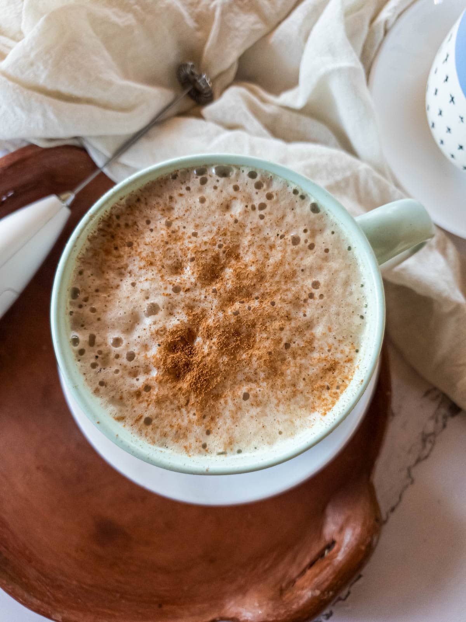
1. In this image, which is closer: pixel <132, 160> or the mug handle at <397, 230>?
Pretty sure it's the mug handle at <397, 230>.
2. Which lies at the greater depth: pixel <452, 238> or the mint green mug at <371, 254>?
Pixel <452, 238>.
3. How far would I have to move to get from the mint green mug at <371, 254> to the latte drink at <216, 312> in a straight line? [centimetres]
I'd say 5.0 centimetres.
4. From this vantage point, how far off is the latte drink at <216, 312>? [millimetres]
195 millimetres, roughly.
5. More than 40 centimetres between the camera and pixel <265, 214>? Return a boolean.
false
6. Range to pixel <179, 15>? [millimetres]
About 235 millimetres.
